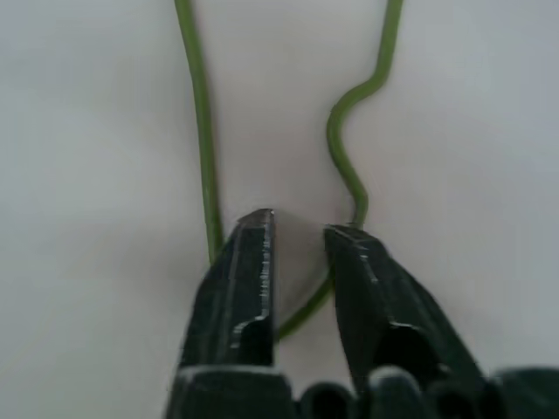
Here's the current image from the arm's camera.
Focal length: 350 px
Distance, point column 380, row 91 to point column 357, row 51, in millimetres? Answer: ~15 millimetres
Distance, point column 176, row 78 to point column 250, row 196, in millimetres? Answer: ~45 millimetres
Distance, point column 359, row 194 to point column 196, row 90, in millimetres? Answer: ~62 millimetres
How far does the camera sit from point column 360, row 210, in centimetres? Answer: ~11.3 centimetres
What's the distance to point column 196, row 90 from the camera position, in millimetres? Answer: ~109 millimetres
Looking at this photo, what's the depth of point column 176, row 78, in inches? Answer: ~4.4 inches
